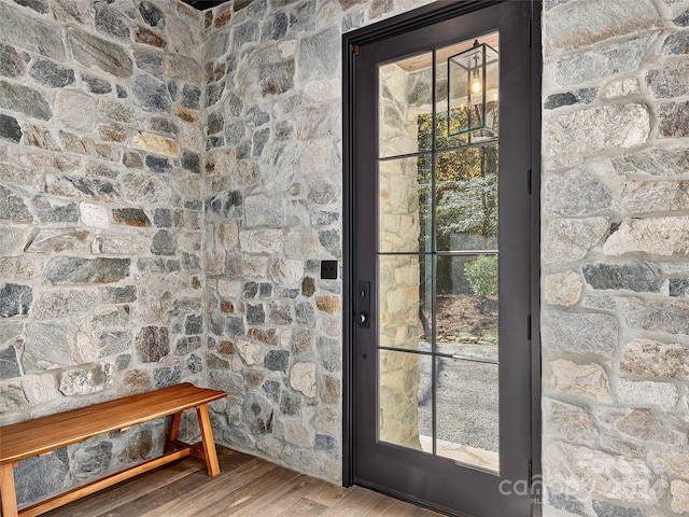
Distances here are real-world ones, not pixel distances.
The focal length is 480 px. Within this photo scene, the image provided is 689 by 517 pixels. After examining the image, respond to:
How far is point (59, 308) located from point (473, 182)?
2236 millimetres

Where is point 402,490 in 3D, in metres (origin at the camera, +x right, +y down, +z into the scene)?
(0.30, 1.21, 2.49)

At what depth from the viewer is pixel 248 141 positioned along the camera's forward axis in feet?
10.0

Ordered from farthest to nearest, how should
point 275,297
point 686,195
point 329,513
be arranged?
point 275,297 → point 329,513 → point 686,195

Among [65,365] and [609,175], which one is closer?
[609,175]

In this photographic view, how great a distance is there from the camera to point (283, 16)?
2.88 m

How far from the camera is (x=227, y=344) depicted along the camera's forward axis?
317 cm

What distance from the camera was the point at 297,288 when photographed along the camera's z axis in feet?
9.24

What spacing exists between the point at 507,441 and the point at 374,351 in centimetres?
78

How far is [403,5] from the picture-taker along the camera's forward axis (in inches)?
95.5

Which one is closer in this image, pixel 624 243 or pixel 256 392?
pixel 624 243

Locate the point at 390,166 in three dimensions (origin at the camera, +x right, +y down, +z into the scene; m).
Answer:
(0.24, -0.49, 2.54)

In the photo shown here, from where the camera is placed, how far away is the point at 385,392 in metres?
2.58

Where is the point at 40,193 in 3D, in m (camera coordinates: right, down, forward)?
(-1.57, -0.34, 2.47)

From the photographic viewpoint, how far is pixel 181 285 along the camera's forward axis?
10.4 feet

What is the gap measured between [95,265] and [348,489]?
1.88 metres

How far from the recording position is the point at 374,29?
8.29ft

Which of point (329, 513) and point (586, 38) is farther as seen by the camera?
point (329, 513)

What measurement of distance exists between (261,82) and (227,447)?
2.38m

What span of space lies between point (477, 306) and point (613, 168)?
833mm

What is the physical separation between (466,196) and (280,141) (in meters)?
1.21

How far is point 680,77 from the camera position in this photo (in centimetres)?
169

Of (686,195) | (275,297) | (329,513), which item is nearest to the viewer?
(686,195)
